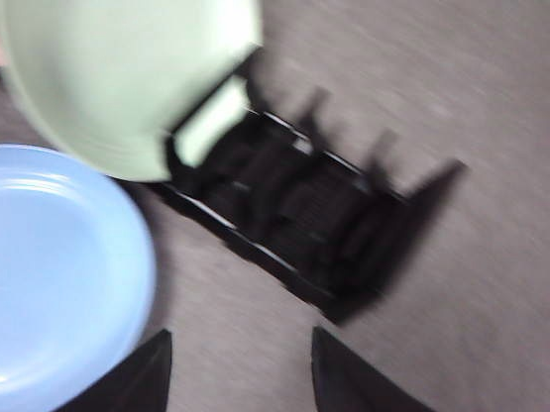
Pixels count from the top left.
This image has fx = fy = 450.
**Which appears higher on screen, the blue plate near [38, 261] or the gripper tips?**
the blue plate near [38, 261]

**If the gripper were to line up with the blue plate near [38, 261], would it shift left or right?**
left

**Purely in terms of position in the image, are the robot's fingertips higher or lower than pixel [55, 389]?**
higher

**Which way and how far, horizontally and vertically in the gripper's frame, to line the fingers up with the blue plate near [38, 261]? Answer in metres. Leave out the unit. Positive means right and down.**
-0.141, 0.057

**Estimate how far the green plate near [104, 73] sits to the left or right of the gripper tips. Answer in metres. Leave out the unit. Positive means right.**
-0.092

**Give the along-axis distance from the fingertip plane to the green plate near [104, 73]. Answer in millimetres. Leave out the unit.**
217

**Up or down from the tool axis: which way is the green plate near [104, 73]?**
up

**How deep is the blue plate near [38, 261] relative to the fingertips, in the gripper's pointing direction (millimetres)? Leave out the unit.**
179

